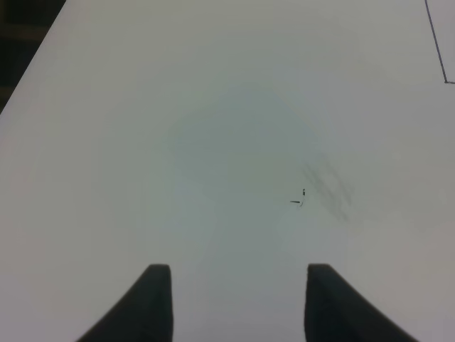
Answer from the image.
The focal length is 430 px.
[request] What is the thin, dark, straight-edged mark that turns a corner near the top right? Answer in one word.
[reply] Line
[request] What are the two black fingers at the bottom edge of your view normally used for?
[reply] They are used for gripping and holding objects.
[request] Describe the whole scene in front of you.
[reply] I see a mostly bare, pale surface with a faint grey smudge and a few tiny black marks near it. A thin dark line bends near the top right, and a dark area lies beyond the surface's edge at the top left. Two black gripper fingers reach in from the bottom, with nothing between them.
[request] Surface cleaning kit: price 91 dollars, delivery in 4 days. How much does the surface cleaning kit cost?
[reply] 91 dollars
[request] How far is the grey scuff located at <326, 187> from my fingertips?
[reply] 30.3 centimetres.
